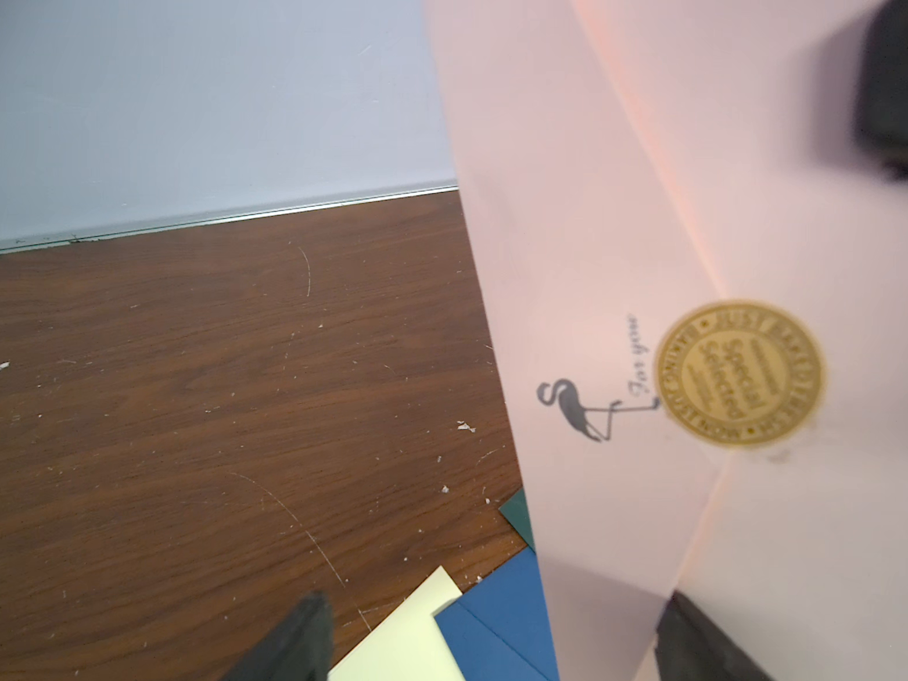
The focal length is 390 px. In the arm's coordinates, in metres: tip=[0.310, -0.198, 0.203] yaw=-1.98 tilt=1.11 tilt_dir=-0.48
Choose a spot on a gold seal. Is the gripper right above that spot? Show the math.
Gold seal: pixel (740, 369)
Going straight down, the gripper lands at: (450, 656)
Offset right in the picture: about 0.038 m
Offset up in the picture: about 0.026 m
Picture right, in the arm's axes = (cos(yaw), sin(yaw)) = (cos(-1.98), sin(-1.98)) = (-0.398, -0.917)
Picture up, in the arm's axes = (-sin(yaw), cos(yaw)) = (0.917, -0.398)
Move = offset right * picture right + offset up * picture up = 0.038 * (-0.398, -0.917) + 0.026 * (0.917, -0.398) = (0.009, -0.045) m
New position = tip + move = (0.310, -0.198) + (0.009, -0.045) = (0.319, -0.243) m
Distance to move = sqrt(0.009^2 + (-0.045)^2) = 0.046 m
Lined up (within 0.02 m)? 0.046 >= 0.02, so no
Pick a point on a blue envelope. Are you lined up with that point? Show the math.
Blue envelope: pixel (496, 630)
Going straight down, the gripper lands at: (450, 656)
Offset right in the picture: about 0.028 m
Offset up in the picture: about 0.012 m
Picture right, in the arm's axes = (cos(yaw), sin(yaw)) = (cos(-1.98), sin(-1.98)) = (-0.398, -0.917)
Picture up, in the arm's axes = (-sin(yaw), cos(yaw)) = (0.917, -0.398)
Move = offset right * picture right + offset up * picture up = 0.028 * (-0.398, -0.917) + 0.012 * (0.917, -0.398) = (0.000, -0.030) m
New position = tip + move = (0.310, -0.198) + (0.000, -0.030) = (0.310, -0.228) m
Distance to move = sqrt(0.000^2 + (-0.030)^2) = 0.030 m
Lined up (within 0.02 m)? 0.030 >= 0.02, so no
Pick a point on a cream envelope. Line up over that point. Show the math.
Cream envelope: pixel (666, 178)
Going straight down, the gripper lands at: (450, 656)
Offset right in the picture: about 0.018 m
Offset up in the picture: about 0.045 m
Picture right, in the arm's axes = (cos(yaw), sin(yaw)) = (cos(-1.98), sin(-1.98)) = (-0.398, -0.917)
Picture up, in the arm's axes = (-sin(yaw), cos(yaw)) = (0.917, -0.398)
Move = offset right * picture right + offset up * picture up = 0.018 * (-0.398, -0.917) + 0.045 * (0.917, -0.398) = (0.034, -0.034) m
New position = tip + move = (0.310, -0.198) + (0.034, -0.034) = (0.344, -0.232) m
Distance to move = sqrt(0.034^2 + (-0.034)^2) = 0.048 m
Lined up before the move (within 0.02 m)? 0.048 >= 0.02, so no
